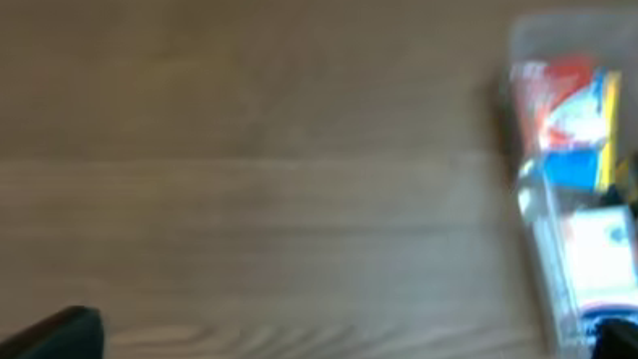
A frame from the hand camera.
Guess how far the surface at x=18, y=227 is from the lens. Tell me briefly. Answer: Looks like 53.2 centimetres.
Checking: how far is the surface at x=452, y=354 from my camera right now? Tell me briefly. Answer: The camera is 46.5 centimetres from the surface at x=452, y=354.
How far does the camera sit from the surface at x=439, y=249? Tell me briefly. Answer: I'd say 49.2 centimetres.
